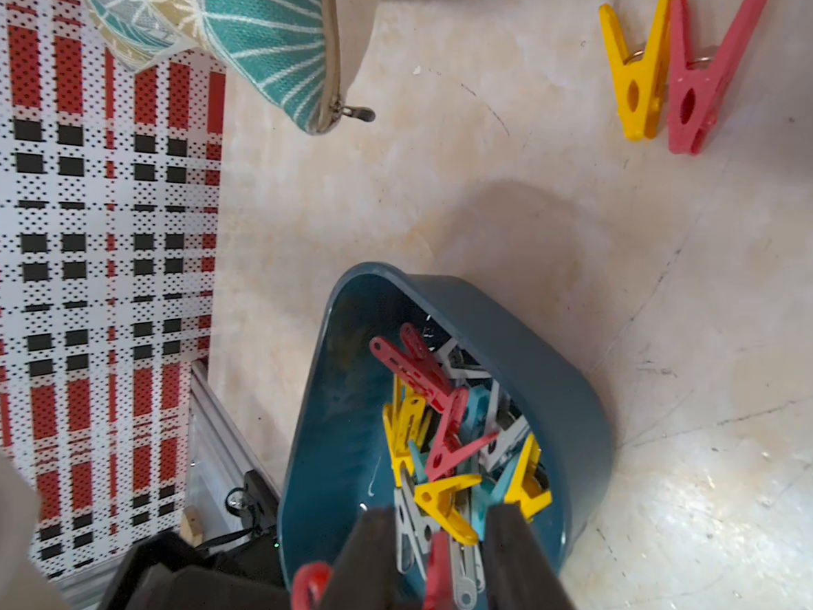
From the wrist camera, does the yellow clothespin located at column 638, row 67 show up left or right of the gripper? right
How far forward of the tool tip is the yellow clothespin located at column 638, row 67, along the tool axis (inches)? 5.3 inches
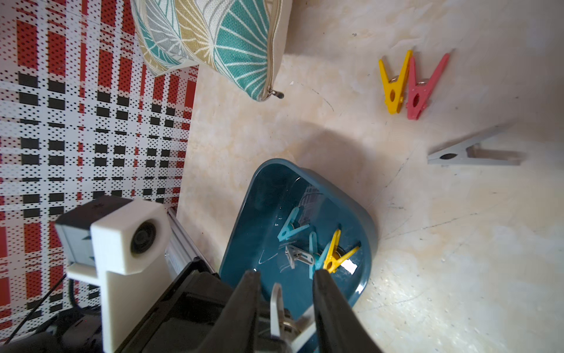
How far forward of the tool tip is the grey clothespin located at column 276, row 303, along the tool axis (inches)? 0.4 inches
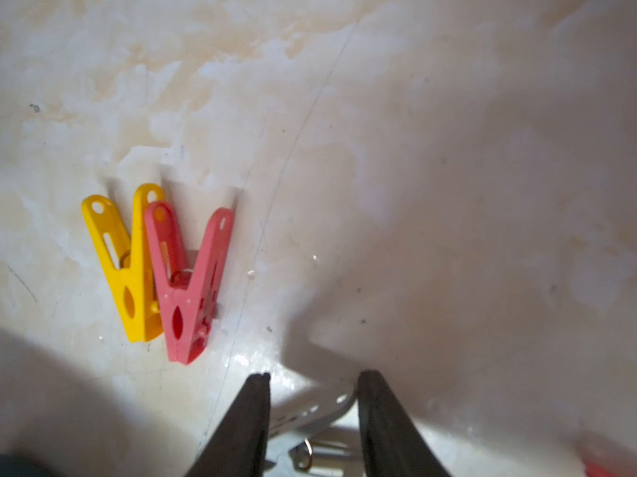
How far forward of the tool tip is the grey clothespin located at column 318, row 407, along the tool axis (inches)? 0.2 inches
